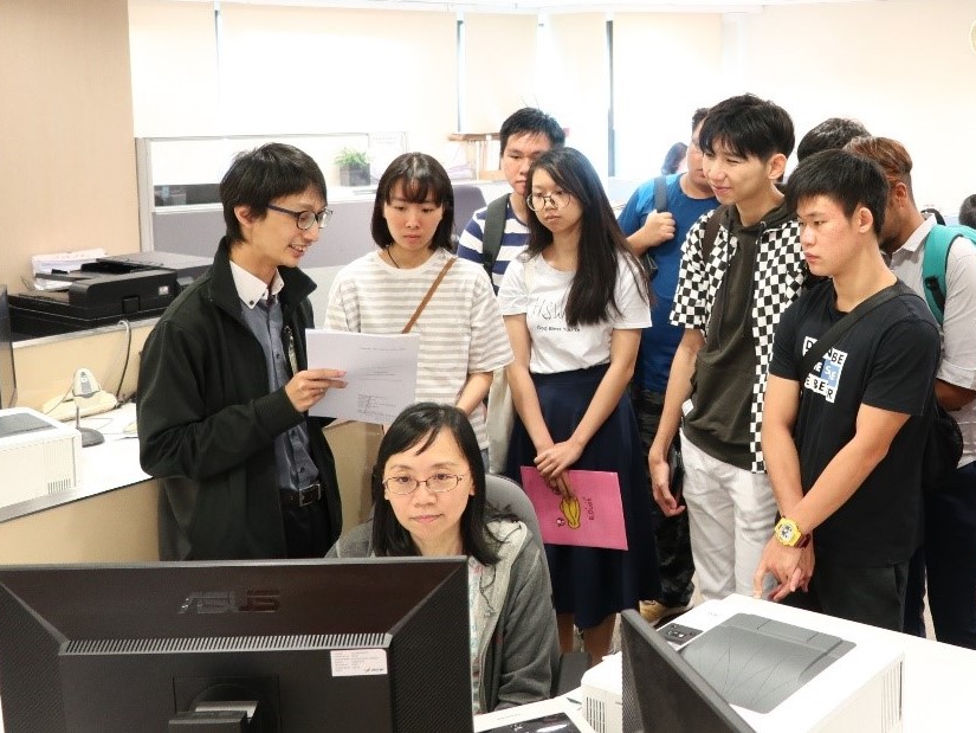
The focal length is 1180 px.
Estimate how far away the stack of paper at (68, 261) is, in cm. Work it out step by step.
Edge pixels: (30, 265), (105, 256)
Actual span across the line of sight ≈ 28.6 cm
Span in the image = √((105 − 30)² + (265 − 256)²) = 76 px
Distance from the camera = focal length × actual span / span in the image = 1180 × 28.6 / 76 = 444.1 cm
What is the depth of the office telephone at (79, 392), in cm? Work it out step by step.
Edge pixels: (46, 414), (90, 370)
Actual span across the line of sight ≈ 17.7 cm
Span in the image = √((90 − 46)² + (414 − 370)²) = 62 px
Distance from the camera = focal length × actual span / span in the image = 1180 × 17.7 / 62 = 336.9 cm
